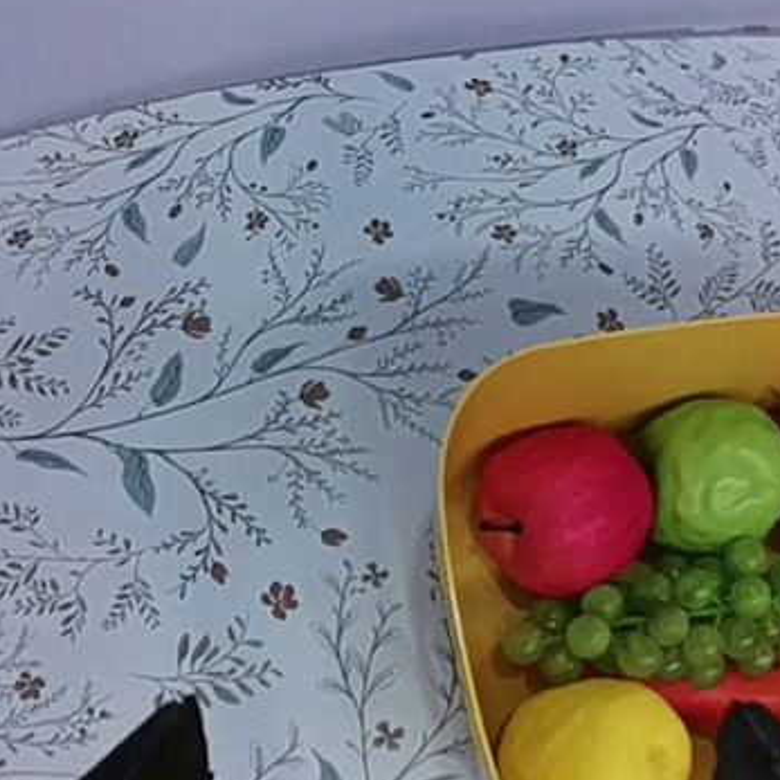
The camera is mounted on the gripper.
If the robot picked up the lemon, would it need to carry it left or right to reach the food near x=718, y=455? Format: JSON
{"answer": "right"}
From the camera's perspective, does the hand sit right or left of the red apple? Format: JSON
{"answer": "left"}
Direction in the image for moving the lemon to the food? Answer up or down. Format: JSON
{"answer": "up"}
